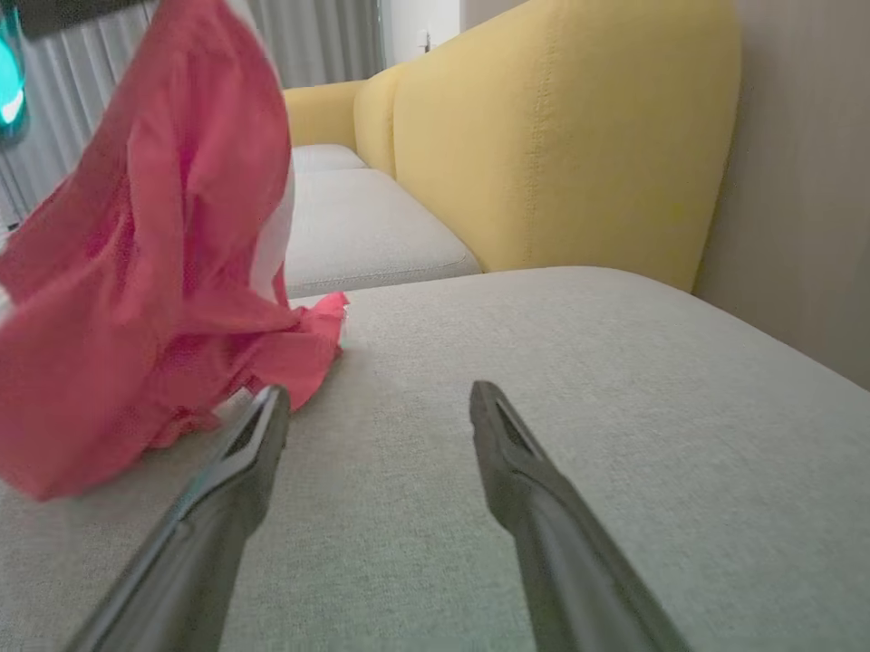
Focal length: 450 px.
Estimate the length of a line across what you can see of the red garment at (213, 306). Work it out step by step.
Real size ≈ 17.4 cm
Edges: (48, 198), (322, 378)
Size in the image = √((322 - 48)² + (378 - 198)²) = 328 px
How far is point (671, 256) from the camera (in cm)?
65.1
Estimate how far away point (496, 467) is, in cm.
8.7
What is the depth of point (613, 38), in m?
0.51
